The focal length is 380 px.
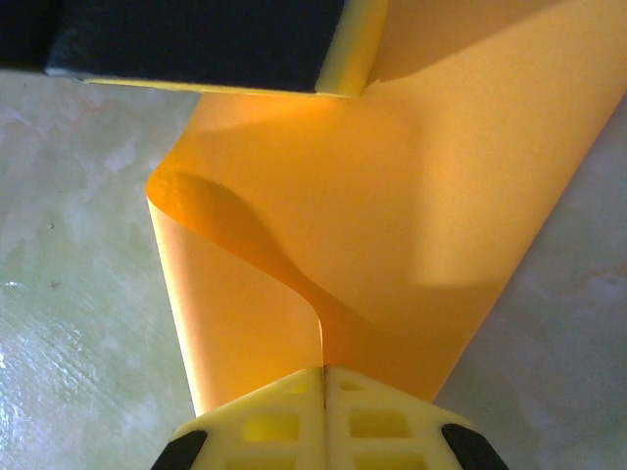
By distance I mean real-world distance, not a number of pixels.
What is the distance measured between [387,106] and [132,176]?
0.276 ft

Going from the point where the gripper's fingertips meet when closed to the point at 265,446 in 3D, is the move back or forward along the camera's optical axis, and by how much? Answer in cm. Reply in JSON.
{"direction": "back", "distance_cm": 3.4}

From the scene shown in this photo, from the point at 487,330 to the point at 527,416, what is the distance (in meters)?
0.021

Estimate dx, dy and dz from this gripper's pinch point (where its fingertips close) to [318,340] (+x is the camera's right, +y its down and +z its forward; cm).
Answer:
(-0.1, -0.9, 0.7)

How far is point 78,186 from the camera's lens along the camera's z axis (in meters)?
0.132

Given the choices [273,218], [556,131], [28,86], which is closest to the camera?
[556,131]

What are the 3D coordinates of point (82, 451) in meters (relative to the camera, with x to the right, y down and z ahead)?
(-0.080, 0.074, 0.130)

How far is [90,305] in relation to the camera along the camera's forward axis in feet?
0.425

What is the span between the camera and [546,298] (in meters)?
0.087

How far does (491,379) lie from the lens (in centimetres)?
9.0

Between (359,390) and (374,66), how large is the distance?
77mm

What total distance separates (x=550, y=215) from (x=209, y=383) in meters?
0.100

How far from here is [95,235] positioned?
129 millimetres

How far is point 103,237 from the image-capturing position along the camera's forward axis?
0.128 metres

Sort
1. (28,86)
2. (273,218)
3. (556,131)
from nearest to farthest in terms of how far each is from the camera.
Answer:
1. (556,131)
2. (273,218)
3. (28,86)

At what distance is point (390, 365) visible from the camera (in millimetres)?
95

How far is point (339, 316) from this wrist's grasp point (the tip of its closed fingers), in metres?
0.017

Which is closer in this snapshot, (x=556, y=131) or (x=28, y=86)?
(x=556, y=131)

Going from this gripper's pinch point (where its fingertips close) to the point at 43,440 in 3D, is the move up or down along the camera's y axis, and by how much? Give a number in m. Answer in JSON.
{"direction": "down", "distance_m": 0.037}

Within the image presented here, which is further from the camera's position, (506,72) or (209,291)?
(209,291)

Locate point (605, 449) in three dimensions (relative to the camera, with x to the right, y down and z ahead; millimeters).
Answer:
(64, 47, 83)

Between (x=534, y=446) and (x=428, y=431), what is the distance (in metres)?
0.045

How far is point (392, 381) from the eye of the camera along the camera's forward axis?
0.312ft

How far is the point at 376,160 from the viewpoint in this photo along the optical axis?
0.096m

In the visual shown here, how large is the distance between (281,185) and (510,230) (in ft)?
0.191

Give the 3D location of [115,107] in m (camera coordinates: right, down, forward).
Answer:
(-0.067, -0.043, 0.127)
